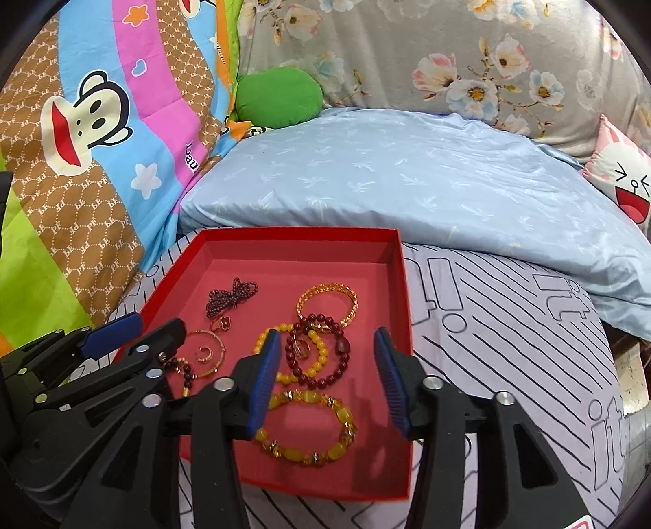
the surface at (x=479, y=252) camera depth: 28.6 cm.
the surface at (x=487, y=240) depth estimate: 27.3 cm.
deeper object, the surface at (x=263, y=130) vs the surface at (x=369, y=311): The surface at (x=263, y=130).
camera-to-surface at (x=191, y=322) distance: 24.1 cm.
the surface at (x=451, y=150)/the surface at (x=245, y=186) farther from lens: The surface at (x=451, y=150).
